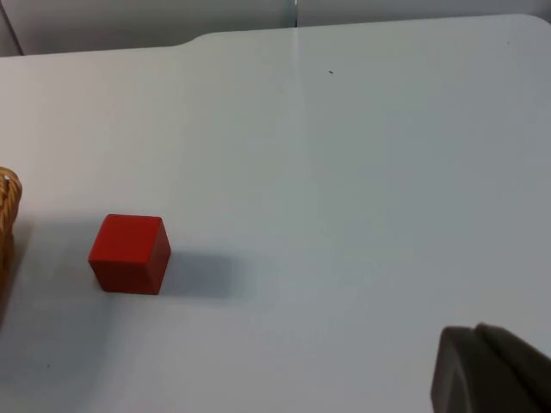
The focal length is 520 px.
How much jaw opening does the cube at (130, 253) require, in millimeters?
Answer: 71 mm
